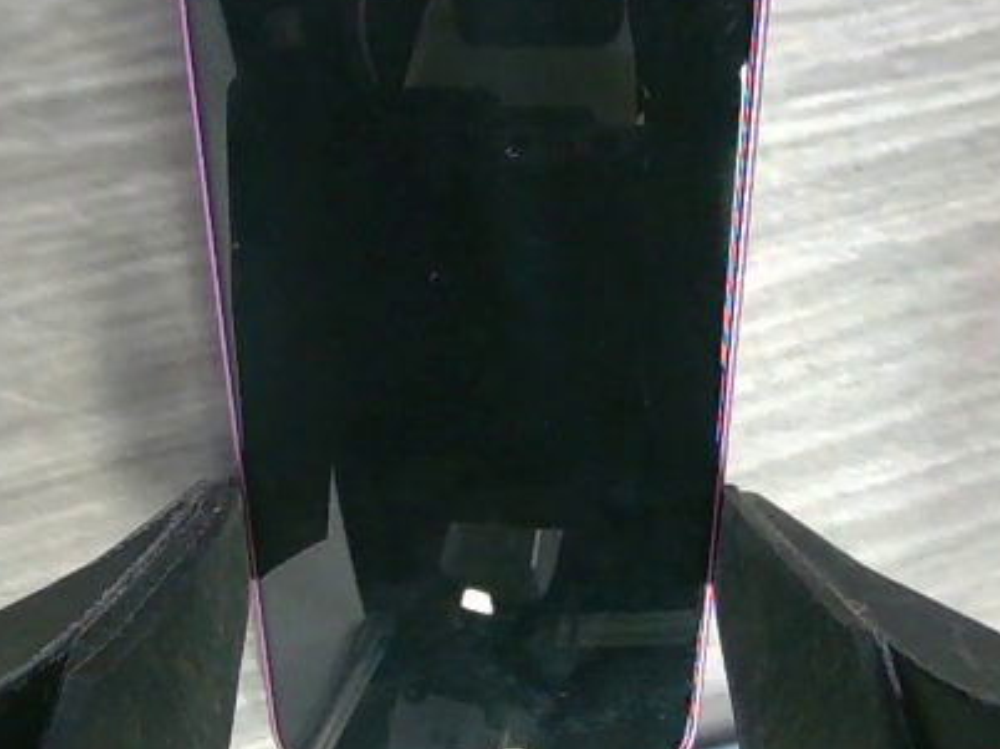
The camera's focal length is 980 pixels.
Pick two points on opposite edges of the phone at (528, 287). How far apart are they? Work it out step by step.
Real size ≈ 7.0 cm
Edges: (217, 287), (737, 287)
Size in pixels = 737 − 217 = 520 px
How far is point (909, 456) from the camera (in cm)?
18.0
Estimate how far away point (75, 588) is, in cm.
9.9
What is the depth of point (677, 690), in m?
0.157
